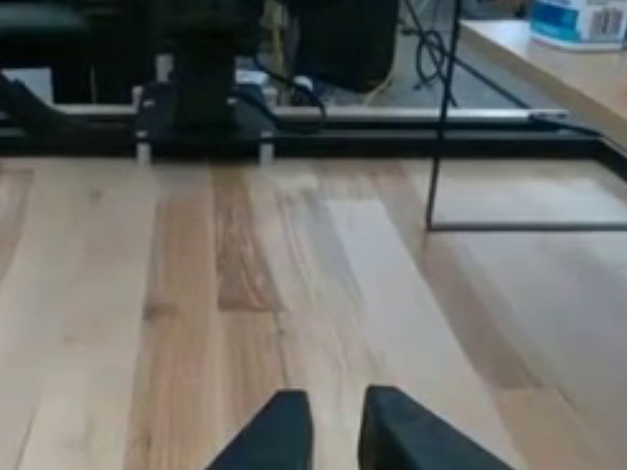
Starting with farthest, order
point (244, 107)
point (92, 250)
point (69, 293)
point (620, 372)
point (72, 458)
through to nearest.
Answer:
1. point (244, 107)
2. point (92, 250)
3. point (69, 293)
4. point (620, 372)
5. point (72, 458)

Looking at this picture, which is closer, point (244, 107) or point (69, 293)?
point (69, 293)

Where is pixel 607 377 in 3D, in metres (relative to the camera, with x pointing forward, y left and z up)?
(0.437, -0.153, -0.075)

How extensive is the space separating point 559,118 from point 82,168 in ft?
1.506

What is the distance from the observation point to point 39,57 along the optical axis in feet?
3.681

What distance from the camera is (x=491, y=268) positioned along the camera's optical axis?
0.555 meters

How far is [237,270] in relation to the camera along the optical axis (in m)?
0.530

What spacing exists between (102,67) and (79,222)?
1.902ft

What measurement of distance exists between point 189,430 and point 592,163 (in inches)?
20.84

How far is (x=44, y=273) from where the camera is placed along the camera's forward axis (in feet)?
1.674

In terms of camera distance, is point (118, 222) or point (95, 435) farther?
point (118, 222)

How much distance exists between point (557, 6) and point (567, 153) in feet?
1.102

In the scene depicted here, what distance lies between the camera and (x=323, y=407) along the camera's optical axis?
39.6 centimetres

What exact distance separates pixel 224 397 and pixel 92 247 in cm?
19.9

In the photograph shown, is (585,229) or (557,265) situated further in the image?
(585,229)

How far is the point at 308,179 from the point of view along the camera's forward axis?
0.699 metres

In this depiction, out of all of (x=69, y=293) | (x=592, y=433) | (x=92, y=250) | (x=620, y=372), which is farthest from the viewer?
(x=92, y=250)

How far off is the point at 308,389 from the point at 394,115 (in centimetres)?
46.5

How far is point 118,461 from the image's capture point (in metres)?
0.349

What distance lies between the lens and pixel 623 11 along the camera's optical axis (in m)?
0.471

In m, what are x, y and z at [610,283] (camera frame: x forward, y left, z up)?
(0.544, -0.190, -0.032)

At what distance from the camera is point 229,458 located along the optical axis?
0.082 metres

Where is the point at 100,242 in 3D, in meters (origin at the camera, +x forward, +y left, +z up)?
(0.560, 0.146, -0.006)
